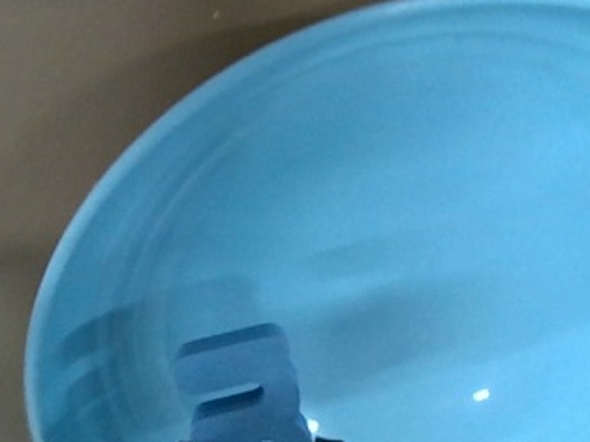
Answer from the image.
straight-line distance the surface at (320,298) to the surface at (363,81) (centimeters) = 5.7
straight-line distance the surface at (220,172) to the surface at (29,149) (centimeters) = 4.2
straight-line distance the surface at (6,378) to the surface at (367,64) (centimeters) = 12.1
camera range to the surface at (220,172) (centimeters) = 16.0
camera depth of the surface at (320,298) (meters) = 0.183
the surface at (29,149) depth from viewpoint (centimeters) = 15.9
